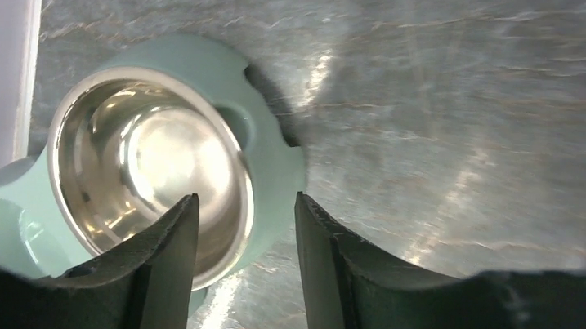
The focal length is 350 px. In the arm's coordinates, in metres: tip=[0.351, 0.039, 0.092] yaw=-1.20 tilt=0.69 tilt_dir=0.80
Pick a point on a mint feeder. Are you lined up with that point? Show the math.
Mint feeder: at (270, 150)
Going straight down, the gripper lands at: (268, 180)
Error right in the picture ≈ -0.002 m
Error up in the picture ≈ 0.012 m
Picture right, in the arm's axes = (cos(yaw), sin(yaw)) = (cos(-1.20), sin(-1.20)) = (0.362, -0.932)
Picture up, in the arm's axes = (-sin(yaw), cos(yaw)) = (0.932, 0.362)
Move = error right × picture right + error up × picture up = -0.002 × (0.362, -0.932) + 0.012 × (0.932, 0.362) = (0.010, 0.006) m
Goal = tip + move = (0.351, 0.039) + (0.010, 0.006) = (0.361, 0.045) m
Length of the move = √(0.010² + 0.006²) = 0.012 m
Lined up (within 0.02 m)? 0.012 < 0.02, so yes
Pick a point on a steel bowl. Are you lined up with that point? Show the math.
Steel bowl: at (145, 159)
Going straight down, the gripper lands at: (268, 180)
Error right in the picture ≈ -0.096 m
Error up in the picture ≈ -0.007 m (measured in the arm's xy plane; from this camera angle, the point appears above the landing spot)
Picture right, in the arm's axes = (cos(yaw), sin(yaw)) = (cos(-1.20), sin(-1.20)) = (0.362, -0.932)
Picture up, in the arm's axes = (-sin(yaw), cos(yaw)) = (0.932, 0.362)
Move = error right × picture right + error up × picture up = -0.096 × (0.362, -0.932) + (-0.007) × (0.932, 0.362) = (-0.041, 0.087) m
Goal = tip + move = (0.351, 0.039) + (-0.041, 0.087) = (0.310, 0.126) m
Length of the move = √((-0.041)² + 0.087²) = 0.096 m
Lined up (within 0.02 m)? 0.096 ≥ 0.02, so no
